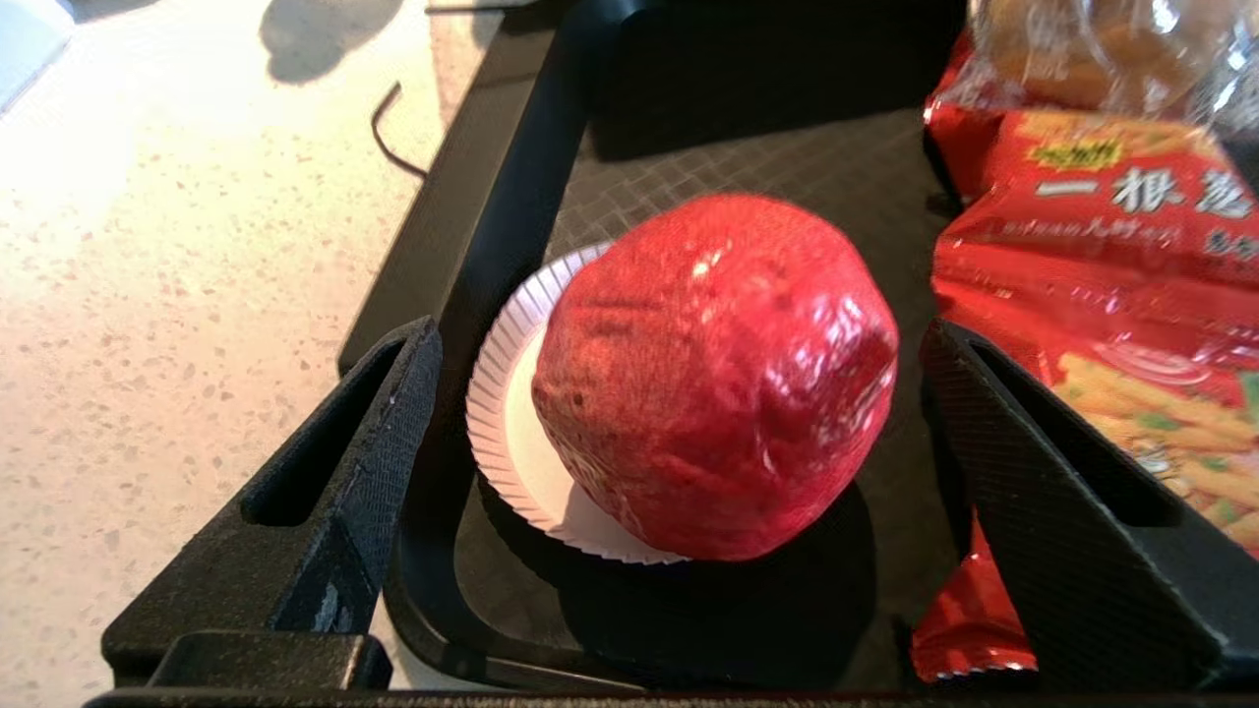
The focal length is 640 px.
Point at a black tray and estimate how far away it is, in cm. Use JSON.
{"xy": [689, 99], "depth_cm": 25.0}
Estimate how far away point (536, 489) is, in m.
0.17
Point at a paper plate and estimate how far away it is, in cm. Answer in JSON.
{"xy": [517, 458], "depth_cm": 16.9}
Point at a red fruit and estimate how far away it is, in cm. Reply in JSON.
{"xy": [714, 380], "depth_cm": 10.5}
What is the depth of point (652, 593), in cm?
16.4
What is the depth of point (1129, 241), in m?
0.16
